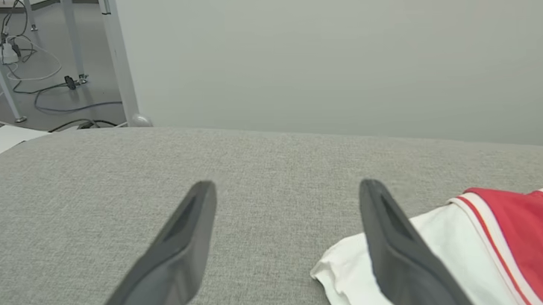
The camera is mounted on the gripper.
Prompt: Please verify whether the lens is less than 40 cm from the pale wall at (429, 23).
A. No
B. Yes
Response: A.

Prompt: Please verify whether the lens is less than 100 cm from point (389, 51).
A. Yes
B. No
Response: A.

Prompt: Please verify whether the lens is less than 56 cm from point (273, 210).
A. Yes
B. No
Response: A.

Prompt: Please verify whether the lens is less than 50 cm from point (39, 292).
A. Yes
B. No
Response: A.

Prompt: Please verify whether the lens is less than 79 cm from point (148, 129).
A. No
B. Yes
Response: B.

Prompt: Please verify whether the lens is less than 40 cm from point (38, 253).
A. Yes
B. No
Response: A.

